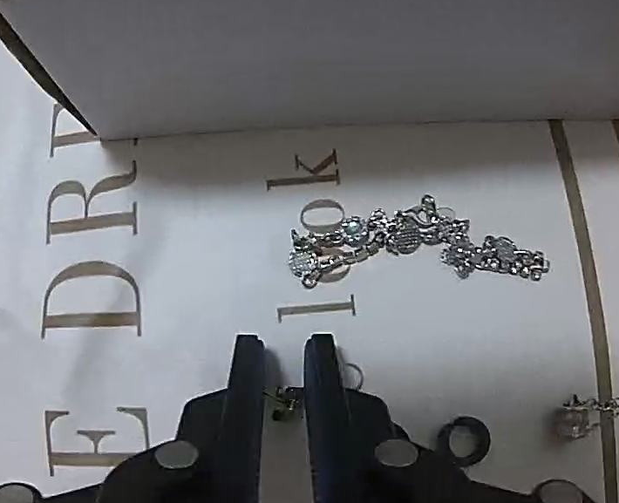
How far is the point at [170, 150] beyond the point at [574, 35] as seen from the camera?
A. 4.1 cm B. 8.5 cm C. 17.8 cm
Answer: A
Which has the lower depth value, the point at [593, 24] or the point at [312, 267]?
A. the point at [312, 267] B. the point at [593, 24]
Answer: B
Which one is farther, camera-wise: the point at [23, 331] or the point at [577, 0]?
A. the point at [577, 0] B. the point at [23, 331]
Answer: B
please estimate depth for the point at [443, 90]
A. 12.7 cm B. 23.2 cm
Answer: A
